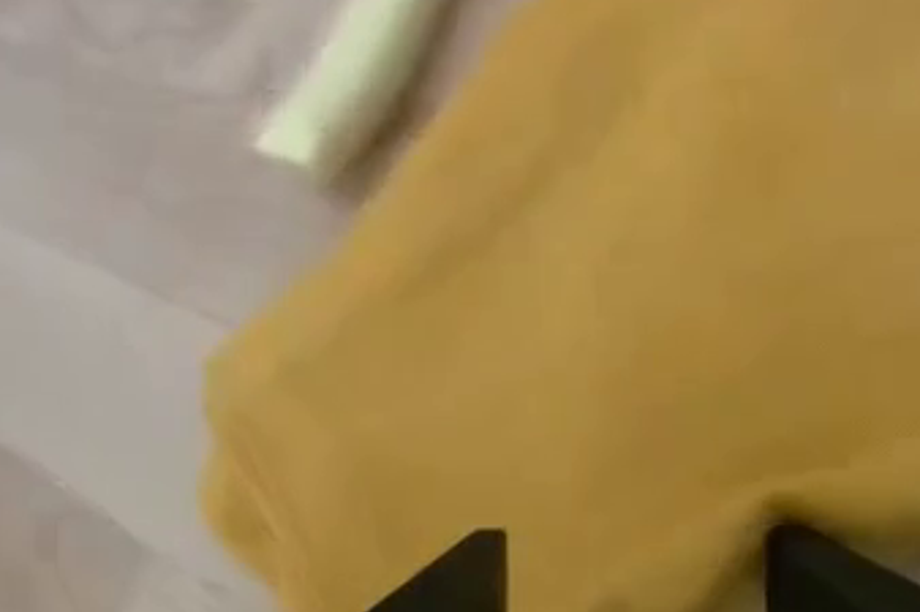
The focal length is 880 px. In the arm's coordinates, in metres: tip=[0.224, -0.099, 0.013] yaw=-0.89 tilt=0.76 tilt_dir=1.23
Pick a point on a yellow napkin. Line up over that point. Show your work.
Yellow napkin: at (600, 504)
Where the gripper would land: (665, 568)
Gap right in the image ≈ -0.014 m
Gap up in the image ≈ 0.011 m
Image right, in the arm's axes = (cos(yaw), sin(yaw)) = (cos(-0.89), sin(-0.89)) = (0.629, -0.777)
Image up, in the arm's axes = (-sin(yaw), cos(yaw)) = (0.777, 0.629)
Move = gap right × image right + gap up × image up = -0.014 × (0.629, -0.777) + 0.011 × (0.777, 0.629) = (0.000, 0.018) m
Goal = tip + move = (0.224, -0.099) + (0.000, 0.018) = (0.224, -0.081) m
Distance to move = √(0.000² + 0.018²) = 0.018 m
Lined up already (within 0.02 m)? 0.018 < 0.02, so yes
